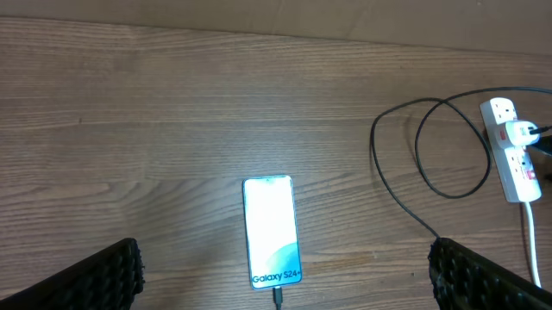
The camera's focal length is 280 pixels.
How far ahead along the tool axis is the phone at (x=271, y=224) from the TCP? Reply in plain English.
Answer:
Only counting the approach direction, the phone at (x=271, y=224) is forward of the fingertip plane by 258 millimetres.
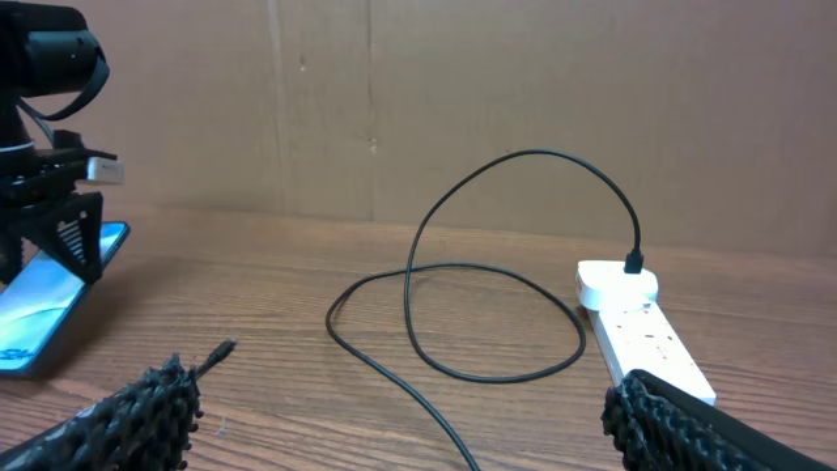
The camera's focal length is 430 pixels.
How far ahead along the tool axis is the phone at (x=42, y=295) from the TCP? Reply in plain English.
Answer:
Only counting the approach direction, the phone at (x=42, y=295) is forward of the fingertip plane by 229 millimetres.
